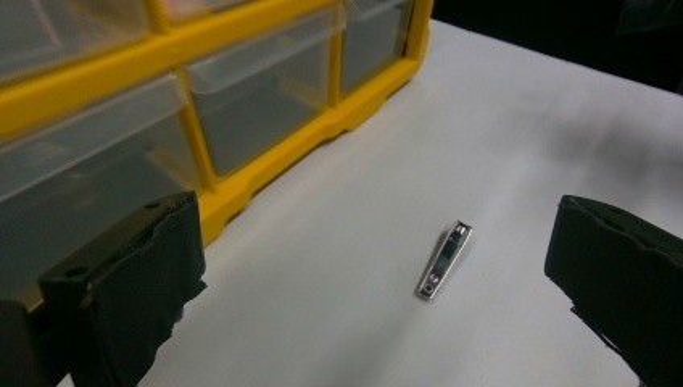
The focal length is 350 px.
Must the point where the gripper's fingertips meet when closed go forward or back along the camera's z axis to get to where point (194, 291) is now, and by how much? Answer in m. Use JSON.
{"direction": "back", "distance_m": 0.028}

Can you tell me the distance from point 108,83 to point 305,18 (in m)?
0.112

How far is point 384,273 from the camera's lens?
207mm

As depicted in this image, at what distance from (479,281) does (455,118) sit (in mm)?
168

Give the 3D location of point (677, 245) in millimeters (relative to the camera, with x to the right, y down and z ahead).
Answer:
(63, 10, 64)

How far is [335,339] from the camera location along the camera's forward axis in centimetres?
17.9

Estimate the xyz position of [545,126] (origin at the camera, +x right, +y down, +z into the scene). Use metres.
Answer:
(0.191, -0.062, 0.323)

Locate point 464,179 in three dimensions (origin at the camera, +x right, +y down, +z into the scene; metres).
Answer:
(0.096, -0.010, 0.267)

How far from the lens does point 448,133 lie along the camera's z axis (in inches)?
12.05

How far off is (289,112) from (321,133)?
0.119 ft

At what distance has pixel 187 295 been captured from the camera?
81 millimetres

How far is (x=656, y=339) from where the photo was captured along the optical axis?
0.064 meters

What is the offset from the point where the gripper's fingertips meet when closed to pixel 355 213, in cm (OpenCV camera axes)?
(0.0, 0.7, 12.5)

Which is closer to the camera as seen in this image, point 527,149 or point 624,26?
point 624,26

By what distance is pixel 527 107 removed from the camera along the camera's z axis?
1.129 feet

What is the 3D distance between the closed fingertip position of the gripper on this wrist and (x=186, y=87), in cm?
10.7

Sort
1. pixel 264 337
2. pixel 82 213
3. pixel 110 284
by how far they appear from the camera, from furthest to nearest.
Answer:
pixel 264 337
pixel 82 213
pixel 110 284

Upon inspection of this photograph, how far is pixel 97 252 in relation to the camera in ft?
0.203

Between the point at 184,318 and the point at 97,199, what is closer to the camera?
the point at 97,199

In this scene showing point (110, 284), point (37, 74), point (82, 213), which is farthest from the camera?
point (82, 213)

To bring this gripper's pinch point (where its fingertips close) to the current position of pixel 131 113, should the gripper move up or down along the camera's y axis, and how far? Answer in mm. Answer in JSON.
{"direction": "up", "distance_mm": 39}

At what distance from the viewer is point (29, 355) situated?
47 mm

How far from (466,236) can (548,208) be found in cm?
8.3

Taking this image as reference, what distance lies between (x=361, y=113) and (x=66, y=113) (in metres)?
0.211

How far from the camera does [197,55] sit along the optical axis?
155mm

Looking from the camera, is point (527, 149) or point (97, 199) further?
point (527, 149)

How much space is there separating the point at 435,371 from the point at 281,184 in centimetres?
15.3
